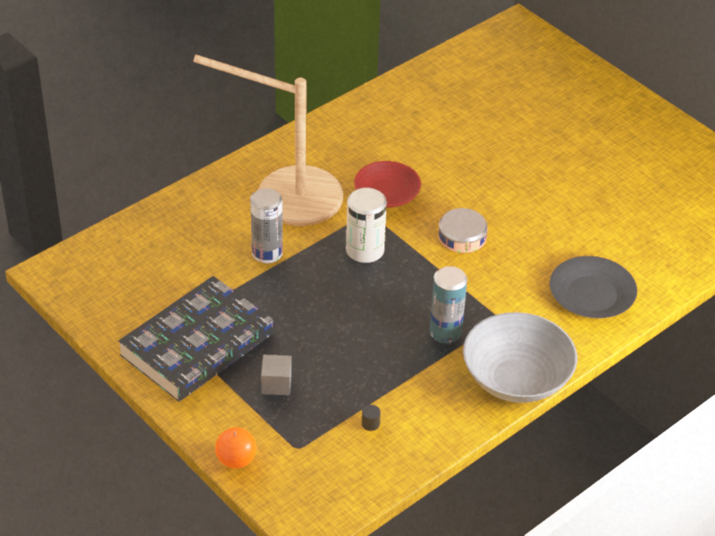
(1) In this picture, how far from the camera is the can seen at column 448, row 305? Report lengths in feet. Leave out the unit.
Solution: 8.7
(2) Where along the depth axis is the plate seen at column 593, row 287, counting from the camera? Report lengths in feet. Leave out the unit.
Solution: 9.3
(3) camera to the bowl seen at column 390, row 181 distance pls
Report lengths in feet. Leave out the unit.
Solution: 9.9
(4) please estimate depth for the surface at column 572, row 356
Report lengths in feet. Leave out the unit.
Solution: 8.7
(5) So which is further, the surface at column 416, row 425 or the surface at column 445, row 113?
Solution: surface at column 445, row 113
(6) Length of the straight line joining the bowl seen at column 390, row 181 and the plate seen at column 593, row 287? Report lengths in feet. Leave out the unit.
Solution: 1.4
